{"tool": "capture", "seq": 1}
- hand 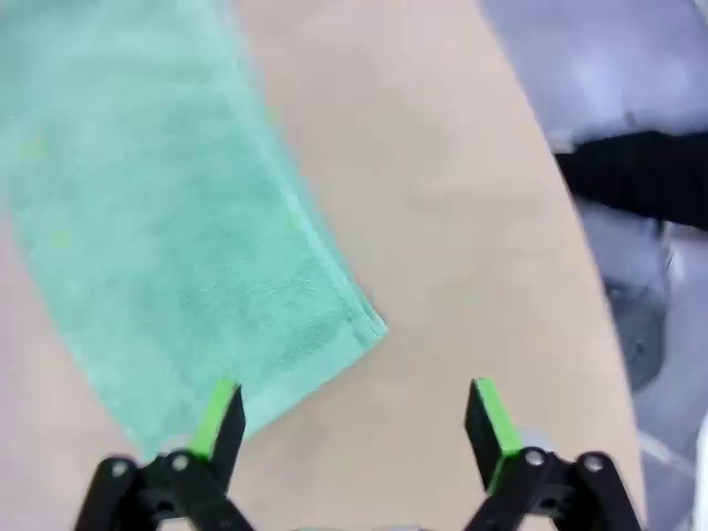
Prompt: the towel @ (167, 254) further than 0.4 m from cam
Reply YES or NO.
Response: NO

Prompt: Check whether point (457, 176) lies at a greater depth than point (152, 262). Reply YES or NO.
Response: YES

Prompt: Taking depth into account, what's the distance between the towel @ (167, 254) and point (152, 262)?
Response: It's about 0.011 m.

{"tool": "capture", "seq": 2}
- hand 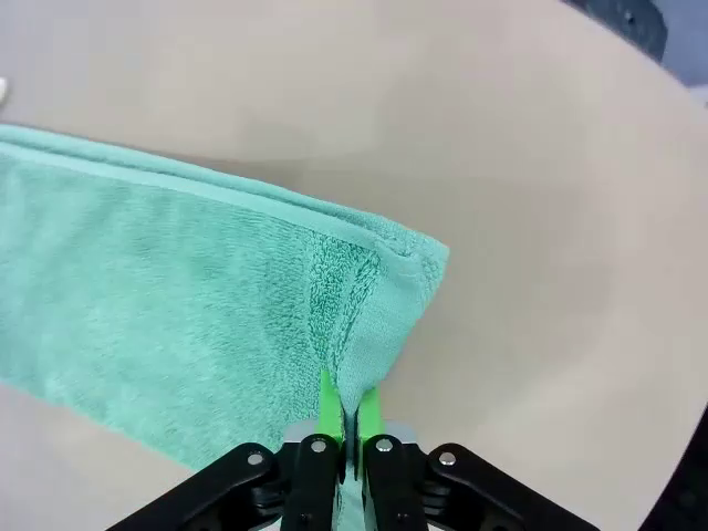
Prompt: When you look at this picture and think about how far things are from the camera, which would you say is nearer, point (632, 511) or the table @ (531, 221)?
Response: Should be the table @ (531, 221).

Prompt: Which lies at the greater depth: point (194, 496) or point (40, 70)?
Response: point (40, 70)

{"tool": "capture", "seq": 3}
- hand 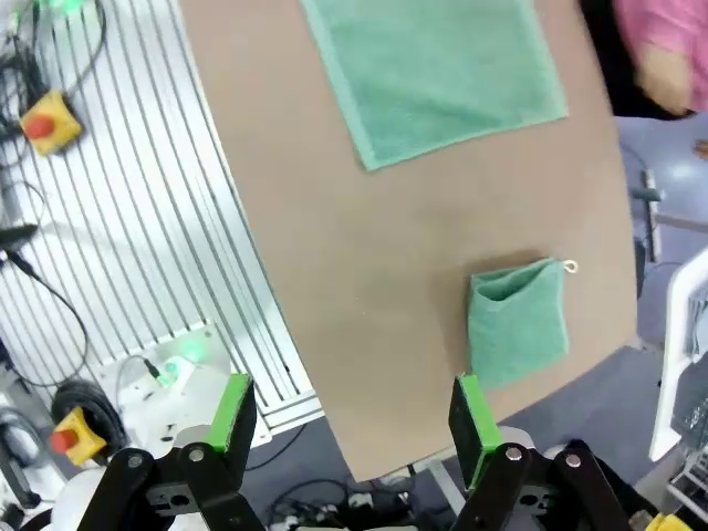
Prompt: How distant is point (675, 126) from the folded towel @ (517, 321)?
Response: They're about 2.165 m apart.

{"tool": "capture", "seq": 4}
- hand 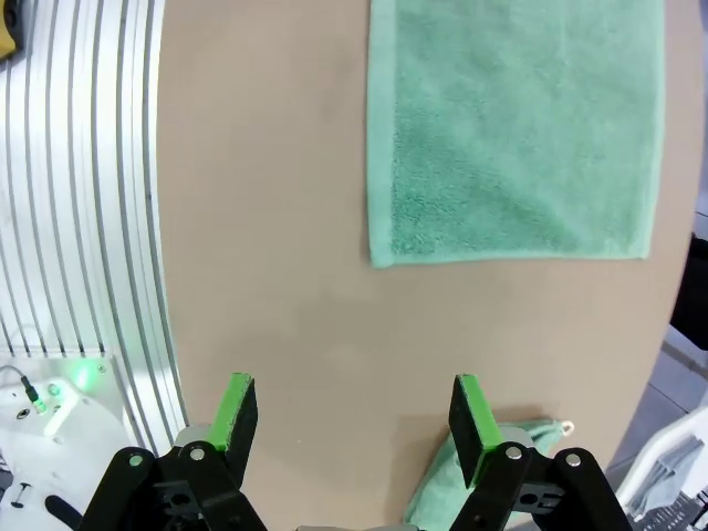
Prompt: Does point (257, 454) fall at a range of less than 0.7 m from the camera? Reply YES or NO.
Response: YES

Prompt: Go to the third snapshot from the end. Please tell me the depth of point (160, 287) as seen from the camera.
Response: That's 0.188 m.

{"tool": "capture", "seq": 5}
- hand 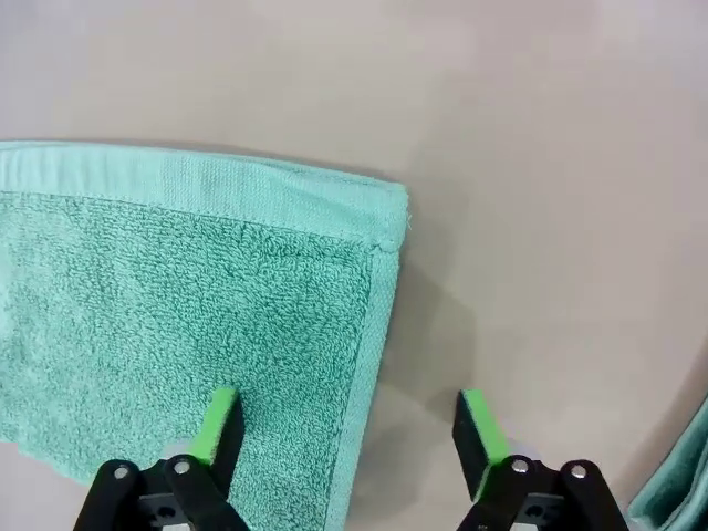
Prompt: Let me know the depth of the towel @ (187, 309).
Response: 0.140 m, roughly.

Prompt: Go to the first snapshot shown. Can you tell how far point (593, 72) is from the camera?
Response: Estimated at 1.270 m.

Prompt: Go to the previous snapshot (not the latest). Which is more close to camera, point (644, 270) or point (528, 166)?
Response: Point (528, 166) is closer to the camera.

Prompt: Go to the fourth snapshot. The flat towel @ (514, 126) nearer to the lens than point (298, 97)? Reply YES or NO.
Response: NO

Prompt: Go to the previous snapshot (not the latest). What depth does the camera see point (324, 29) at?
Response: I'd estimate 0.236 m.

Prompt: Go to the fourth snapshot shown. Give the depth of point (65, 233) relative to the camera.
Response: It's 0.357 m away.

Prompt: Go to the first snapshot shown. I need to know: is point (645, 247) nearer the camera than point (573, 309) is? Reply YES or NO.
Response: NO

